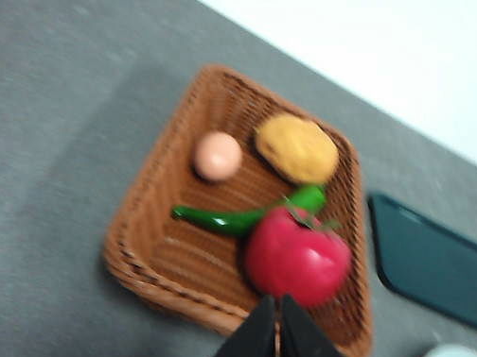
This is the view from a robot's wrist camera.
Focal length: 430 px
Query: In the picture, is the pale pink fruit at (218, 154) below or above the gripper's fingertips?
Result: above
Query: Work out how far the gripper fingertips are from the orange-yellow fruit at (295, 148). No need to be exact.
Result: 0.31 metres
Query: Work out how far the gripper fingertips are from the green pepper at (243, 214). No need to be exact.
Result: 0.25 metres
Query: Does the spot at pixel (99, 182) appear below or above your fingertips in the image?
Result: above
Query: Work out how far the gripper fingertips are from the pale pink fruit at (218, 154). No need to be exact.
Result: 0.27 metres
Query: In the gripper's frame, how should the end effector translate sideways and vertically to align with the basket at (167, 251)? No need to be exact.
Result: 0.09 metres left, then 0.08 metres down
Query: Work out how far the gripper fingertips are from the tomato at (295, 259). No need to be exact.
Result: 0.18 metres
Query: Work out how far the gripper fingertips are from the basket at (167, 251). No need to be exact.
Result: 0.23 metres
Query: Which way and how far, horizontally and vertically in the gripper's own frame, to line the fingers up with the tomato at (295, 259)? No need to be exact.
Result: 0.01 metres right, then 0.07 metres down
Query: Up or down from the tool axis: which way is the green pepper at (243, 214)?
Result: down
